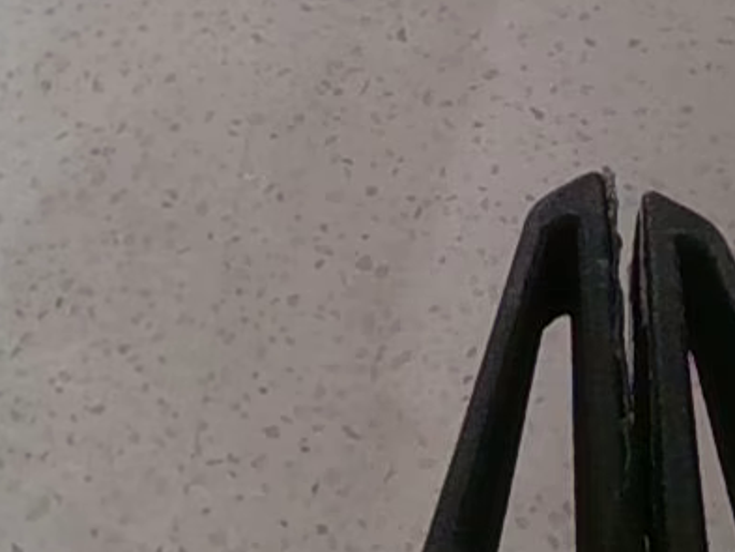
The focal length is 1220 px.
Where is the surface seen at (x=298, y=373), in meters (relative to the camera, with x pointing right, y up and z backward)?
(-0.014, -0.021, -0.266)

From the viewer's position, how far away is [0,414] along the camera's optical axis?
0.873ft

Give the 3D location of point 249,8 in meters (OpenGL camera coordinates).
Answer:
(-0.029, 0.069, -0.316)

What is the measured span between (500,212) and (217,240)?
6.5 centimetres

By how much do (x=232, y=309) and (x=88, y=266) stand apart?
0.115 ft

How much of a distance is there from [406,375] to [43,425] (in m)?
0.08

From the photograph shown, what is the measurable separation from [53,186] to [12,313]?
0.03 m

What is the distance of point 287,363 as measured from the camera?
267 millimetres

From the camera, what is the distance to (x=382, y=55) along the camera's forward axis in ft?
1.01

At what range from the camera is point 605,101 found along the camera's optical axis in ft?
0.97

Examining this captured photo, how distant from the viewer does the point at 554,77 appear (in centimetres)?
30.1

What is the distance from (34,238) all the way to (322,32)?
3.43 inches

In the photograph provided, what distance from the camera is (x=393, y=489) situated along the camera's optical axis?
252mm

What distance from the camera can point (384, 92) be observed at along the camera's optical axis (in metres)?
0.30

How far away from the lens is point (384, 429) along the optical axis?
0.26 meters

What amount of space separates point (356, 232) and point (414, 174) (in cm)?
2.1

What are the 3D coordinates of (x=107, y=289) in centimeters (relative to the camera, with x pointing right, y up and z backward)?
(-5.7, -0.3, -27.9)

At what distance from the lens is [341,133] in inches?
11.65
